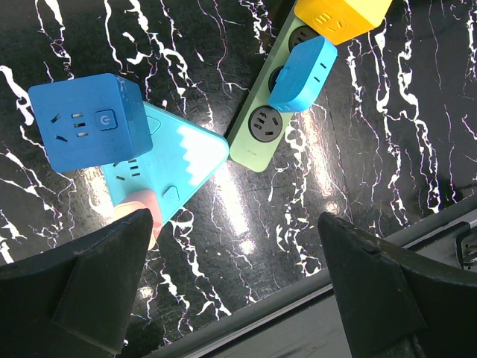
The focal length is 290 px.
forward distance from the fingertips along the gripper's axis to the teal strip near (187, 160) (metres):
0.105
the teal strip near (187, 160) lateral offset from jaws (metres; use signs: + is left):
0.046
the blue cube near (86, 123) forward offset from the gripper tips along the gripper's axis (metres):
0.073
